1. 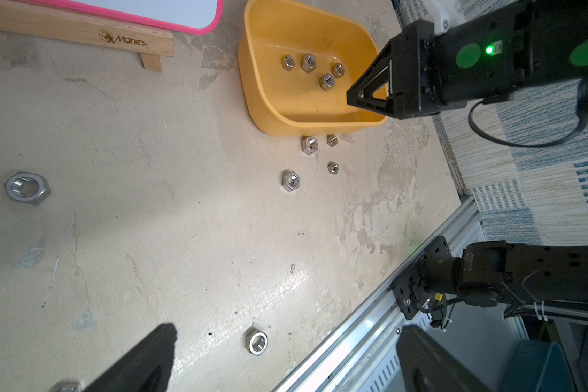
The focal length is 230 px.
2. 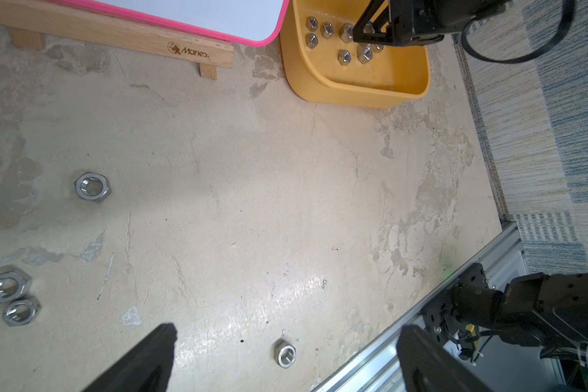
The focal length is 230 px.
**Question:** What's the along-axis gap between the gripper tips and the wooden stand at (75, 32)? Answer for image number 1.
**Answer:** Approximately 0.17 m.

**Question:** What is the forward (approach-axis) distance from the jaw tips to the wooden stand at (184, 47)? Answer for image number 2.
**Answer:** Approximately 0.19 m.

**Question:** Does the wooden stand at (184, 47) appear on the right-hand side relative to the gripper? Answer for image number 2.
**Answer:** No.

